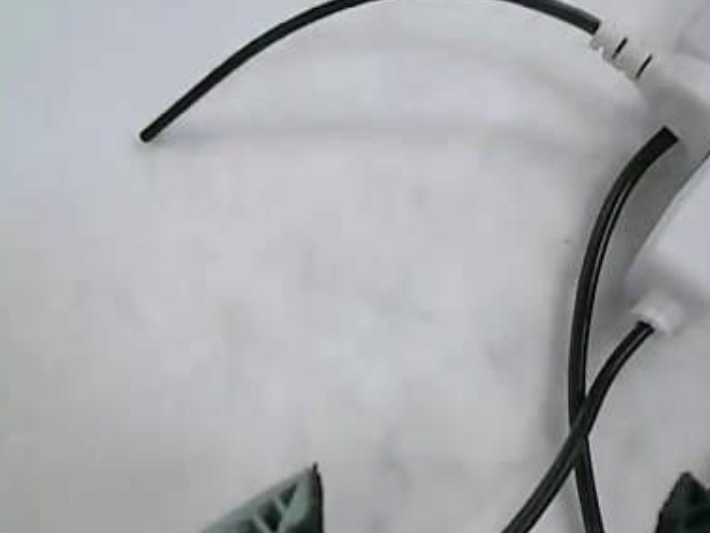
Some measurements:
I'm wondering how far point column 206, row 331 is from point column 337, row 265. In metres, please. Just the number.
0.031
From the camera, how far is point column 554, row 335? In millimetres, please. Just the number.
173
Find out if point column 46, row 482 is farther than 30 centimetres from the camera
Nope
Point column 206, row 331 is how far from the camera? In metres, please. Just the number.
0.183
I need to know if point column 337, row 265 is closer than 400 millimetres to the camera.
Yep
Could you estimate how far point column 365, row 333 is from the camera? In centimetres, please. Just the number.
17.8
